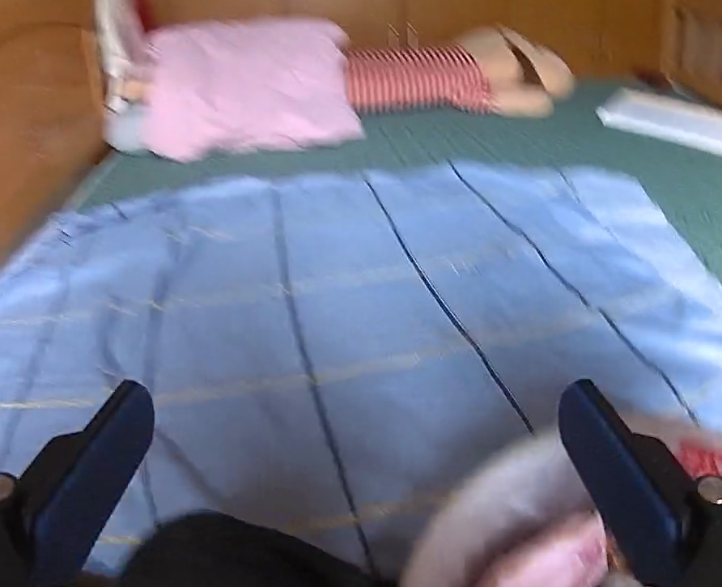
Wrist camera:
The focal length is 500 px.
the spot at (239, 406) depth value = 447 millimeters.
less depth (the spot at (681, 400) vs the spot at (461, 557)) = The spot at (461, 557).
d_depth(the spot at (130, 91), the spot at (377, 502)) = 753 millimeters.
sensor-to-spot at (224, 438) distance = 414 millimeters.
